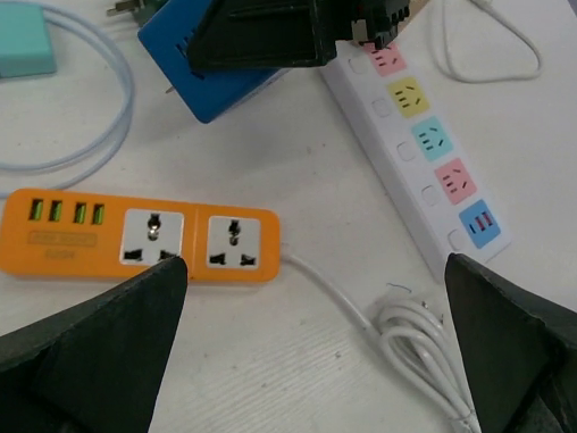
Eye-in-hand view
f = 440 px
If a printed copy of the photo were rotated by 180 degrees twice, where would the teal plug be, left or right?
Left.
Relative to the teal plug, is the camera's pointing error a rightward one?
Yes.
Which direction of camera yaw, left or right, would take the white socket strip farther from the middle of the image?
Left.
Should a rope on the white socket strip be pulled rightwards to centre it in the frame?
No.
Starting a slow downward pan at the top of the picture, which would a viewer see before the other: the teal plug or the white socket strip?
The teal plug.
